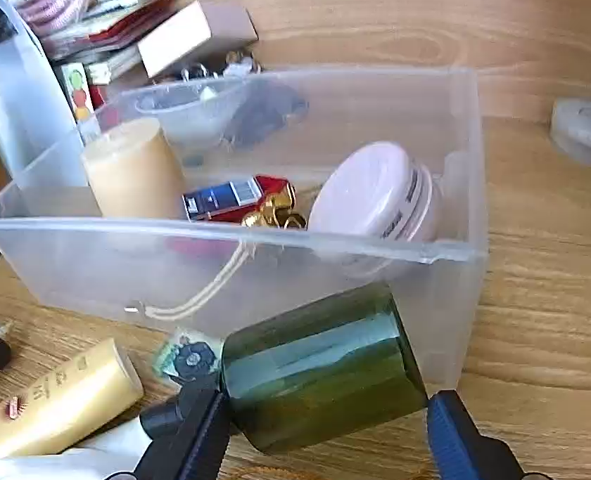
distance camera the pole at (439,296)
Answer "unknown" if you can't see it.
unknown
At which pixel can you see the dark green bottle, and how far away, in millimeters? Answer "unknown" if you can't see it.
(326,368), 110 millimetres
